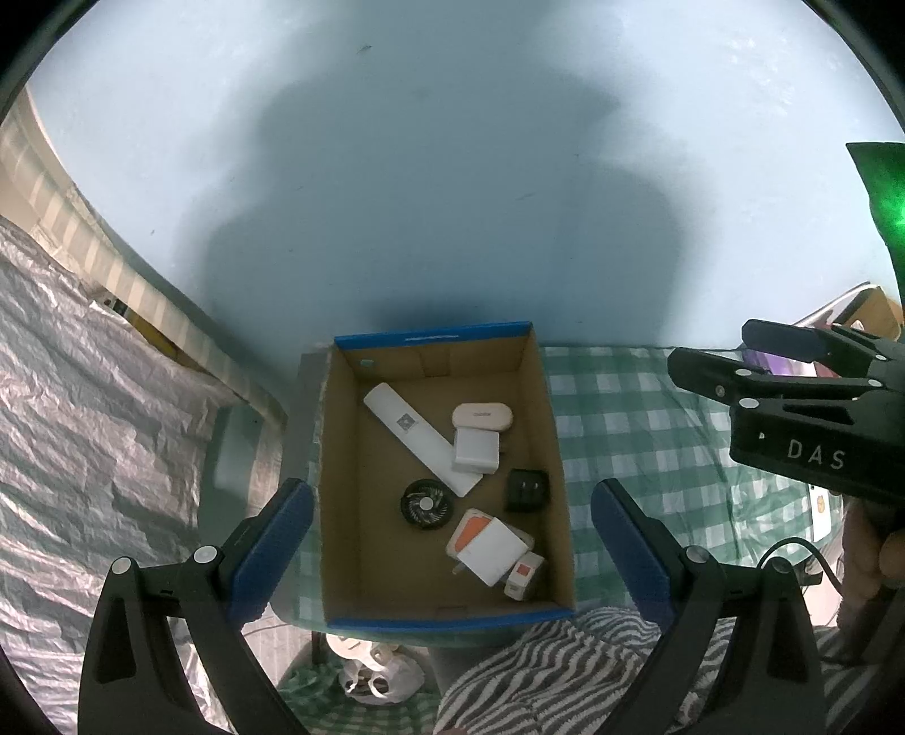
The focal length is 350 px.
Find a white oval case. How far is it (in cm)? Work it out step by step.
Pixel: (482, 417)
Opposite edges: (452, 417), (513, 417)
Apparent span = 513 - 452 = 61 px
Physical span ~ 7.7 cm
Distance from the camera = focal length * physical span / apparent span = 350 * 7.7 / 61 = 44.2 cm
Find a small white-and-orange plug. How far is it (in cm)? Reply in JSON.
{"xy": [525, 574], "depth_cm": 30.2}
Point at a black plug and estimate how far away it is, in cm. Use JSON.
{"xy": [528, 489], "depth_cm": 34.6}
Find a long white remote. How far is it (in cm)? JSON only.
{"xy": [422, 439], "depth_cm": 43.2}
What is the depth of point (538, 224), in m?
0.319
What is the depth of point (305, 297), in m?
0.417
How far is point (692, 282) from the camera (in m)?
0.365
